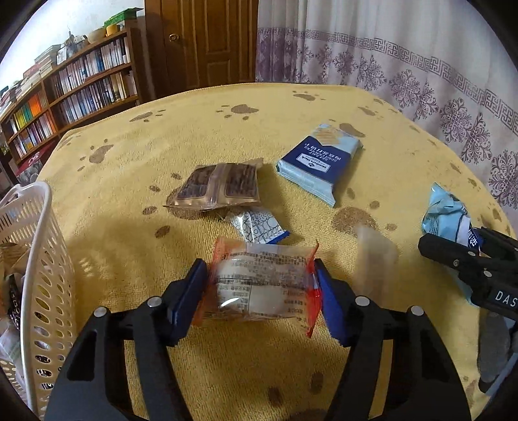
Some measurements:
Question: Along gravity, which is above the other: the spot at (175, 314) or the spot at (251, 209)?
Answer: The spot at (175, 314)

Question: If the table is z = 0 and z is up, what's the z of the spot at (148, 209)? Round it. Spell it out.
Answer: Zero centimetres

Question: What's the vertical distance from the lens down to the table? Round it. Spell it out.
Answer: Twelve centimetres

